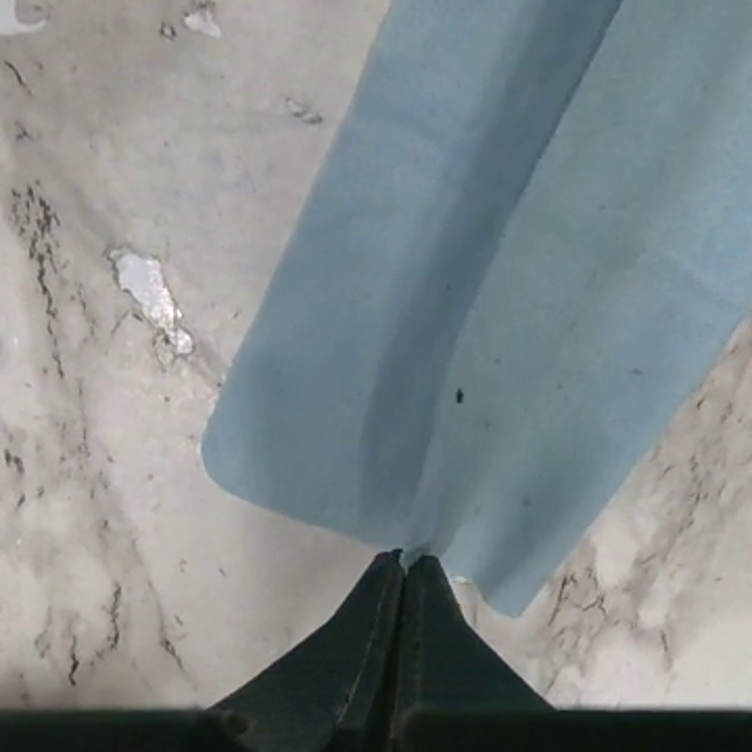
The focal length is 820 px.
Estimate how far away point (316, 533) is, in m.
0.16
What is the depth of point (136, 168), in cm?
12.5
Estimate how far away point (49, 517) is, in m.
0.15
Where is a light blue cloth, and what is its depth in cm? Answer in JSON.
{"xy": [590, 151], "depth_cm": 13.2}
